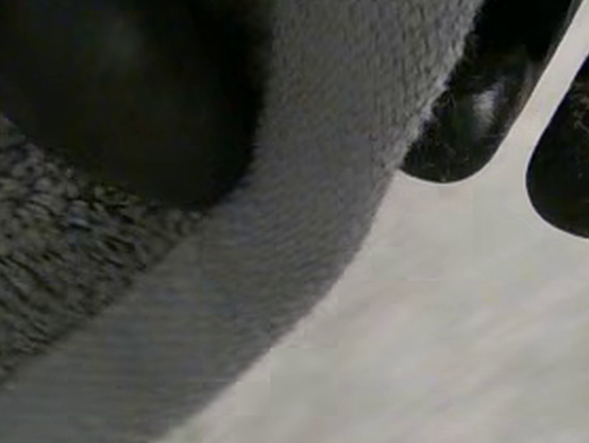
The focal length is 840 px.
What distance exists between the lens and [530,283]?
1.994ft

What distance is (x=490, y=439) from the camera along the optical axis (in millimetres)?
572

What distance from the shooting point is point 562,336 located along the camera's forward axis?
0.603 meters

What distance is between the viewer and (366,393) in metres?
0.560

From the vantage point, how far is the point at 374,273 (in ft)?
1.911

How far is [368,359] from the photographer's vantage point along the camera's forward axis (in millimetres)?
566

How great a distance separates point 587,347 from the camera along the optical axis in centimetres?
60.5

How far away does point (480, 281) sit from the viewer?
0.599 metres

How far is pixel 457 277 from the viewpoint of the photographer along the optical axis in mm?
596
